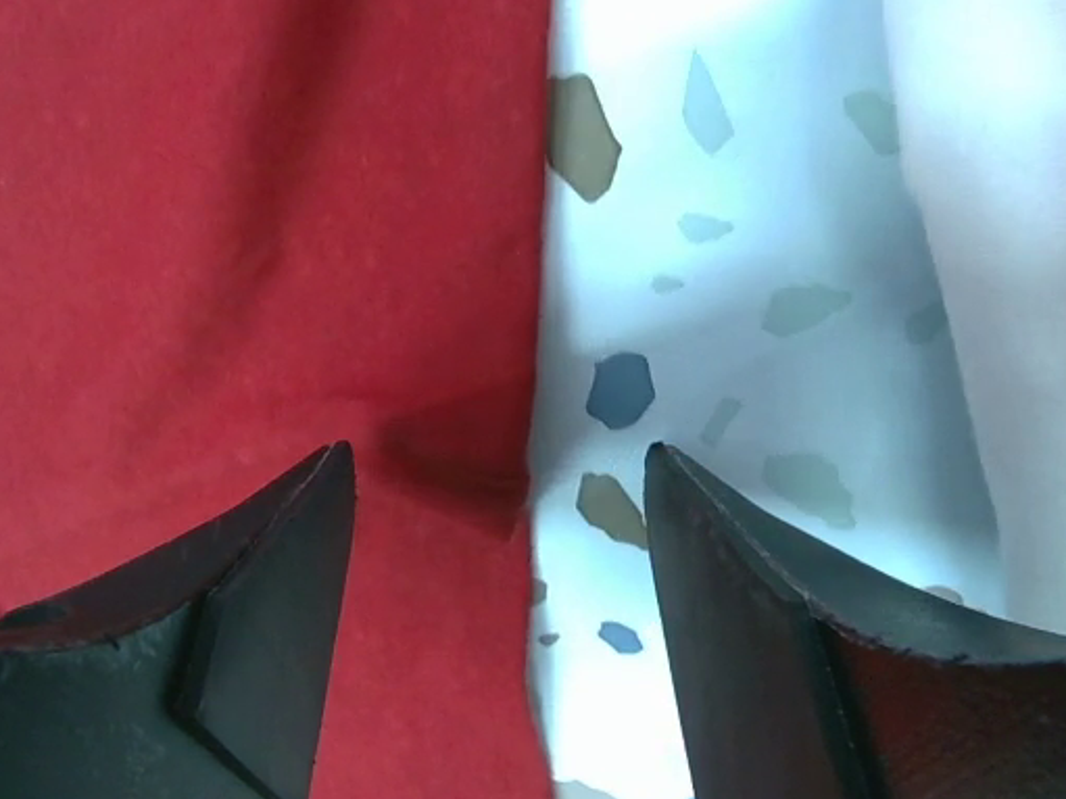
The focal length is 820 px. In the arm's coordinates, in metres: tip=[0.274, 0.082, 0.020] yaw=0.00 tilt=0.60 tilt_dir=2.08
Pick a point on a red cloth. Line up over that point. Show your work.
Red cloth: at (184, 124)
Where the gripper would land: (515, 441)
Error right in the picture ≈ -0.064 m
Error up in the picture ≈ 0.058 m
Picture right, in the arm's axes = (cos(yaw), sin(yaw)) = (cos(0.00), sin(0.00)) = (1.000, 0.000)
Picture up, in the arm's axes = (-sin(yaw), cos(yaw)) = (0.000, 1.000)
Move = error right * picture right + error up * picture up = -0.064 * (1.000, 0.000) + 0.058 * (0.000, 1.000) = (-0.064, 0.058) m
Goal = tip + move = (0.274, 0.082) + (-0.064, 0.058) = (0.210, 0.140) m
Length of the move = sqrt((-0.064)^2 + 0.058^2) = 0.086 m
Lined up before the move (within 0.02 m)? 0.086 >= 0.02, so no
